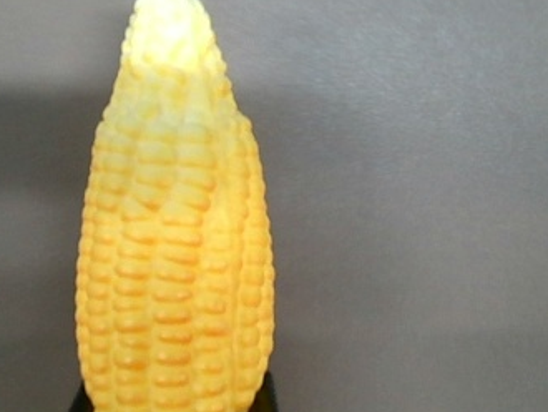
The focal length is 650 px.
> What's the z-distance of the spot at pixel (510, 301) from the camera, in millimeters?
Roughly 198 mm.
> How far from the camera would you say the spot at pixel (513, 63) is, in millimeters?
The camera is 187 mm from the spot at pixel (513, 63).
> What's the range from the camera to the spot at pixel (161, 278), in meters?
I'd say 0.127 m.
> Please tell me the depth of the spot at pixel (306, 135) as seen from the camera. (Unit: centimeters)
It's 18.5 cm away.
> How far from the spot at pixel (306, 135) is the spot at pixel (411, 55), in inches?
Roughly 1.5 in.
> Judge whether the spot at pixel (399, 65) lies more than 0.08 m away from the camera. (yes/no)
Yes.
